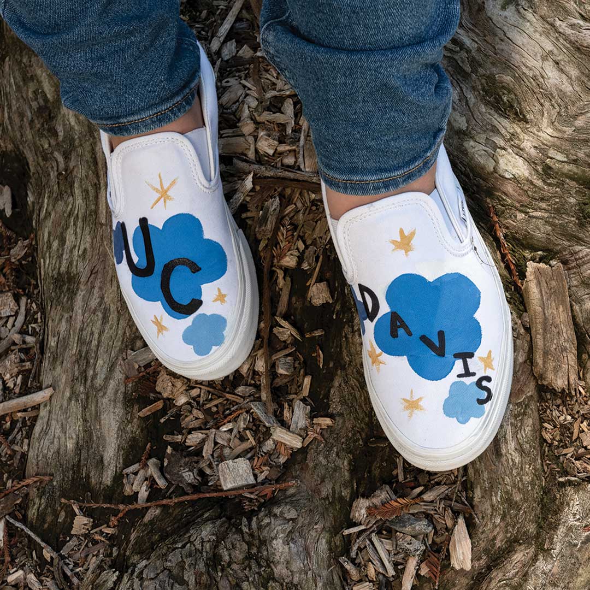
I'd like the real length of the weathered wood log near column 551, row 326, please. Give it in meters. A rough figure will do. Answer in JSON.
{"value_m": 0.09}
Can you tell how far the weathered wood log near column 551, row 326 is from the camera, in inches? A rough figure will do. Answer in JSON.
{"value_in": 25}
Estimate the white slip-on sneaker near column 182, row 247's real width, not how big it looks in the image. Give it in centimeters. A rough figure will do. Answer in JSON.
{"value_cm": 10}
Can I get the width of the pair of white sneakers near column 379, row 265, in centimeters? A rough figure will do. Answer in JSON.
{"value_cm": 31}
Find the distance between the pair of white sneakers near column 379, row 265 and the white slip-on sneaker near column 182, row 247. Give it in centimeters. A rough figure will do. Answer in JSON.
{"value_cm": 15}
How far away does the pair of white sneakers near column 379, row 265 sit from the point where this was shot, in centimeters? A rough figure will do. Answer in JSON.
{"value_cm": 63}
